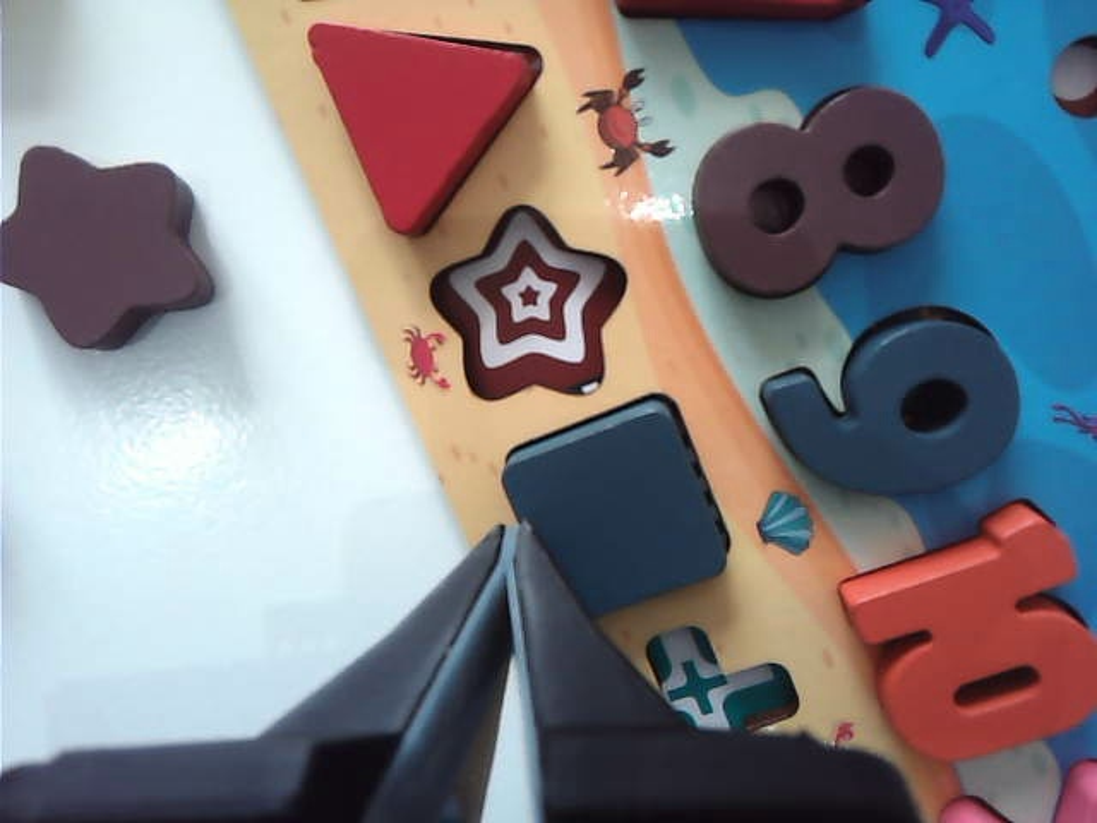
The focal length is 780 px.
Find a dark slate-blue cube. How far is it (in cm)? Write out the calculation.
Location: (611, 489)
Endpoints: (581, 422), (649, 596)
Apparent size = √((649 - 581)² + (596 - 422)²) = 187 px
Actual size ≈ 3.3 cm
Distance from the camera = focal length × actual size / apparent size = 780 × 3.3 / 187 = 13.8 cm
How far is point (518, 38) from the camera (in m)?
0.134
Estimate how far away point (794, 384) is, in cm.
13.5
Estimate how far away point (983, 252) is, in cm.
13.4
